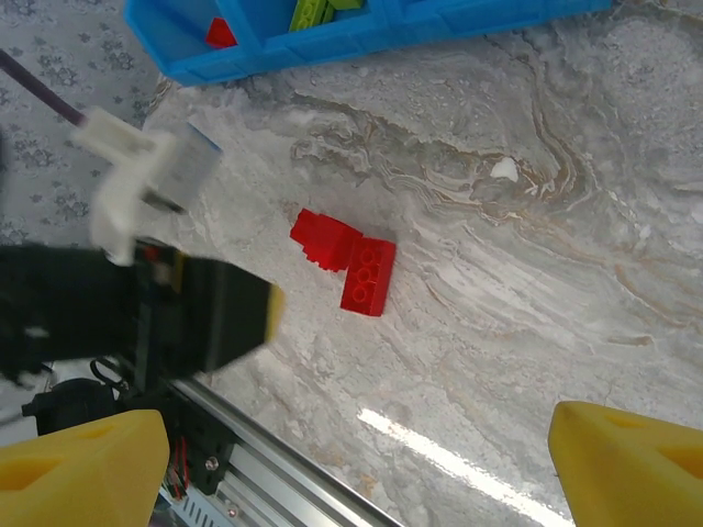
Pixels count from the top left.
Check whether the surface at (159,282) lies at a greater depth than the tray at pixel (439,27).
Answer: Nope.
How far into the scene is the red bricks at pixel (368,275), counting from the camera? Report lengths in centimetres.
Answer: 36.1 cm.
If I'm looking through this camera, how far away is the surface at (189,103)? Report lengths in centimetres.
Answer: 56.3 cm.
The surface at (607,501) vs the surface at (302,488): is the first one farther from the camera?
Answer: Nope.
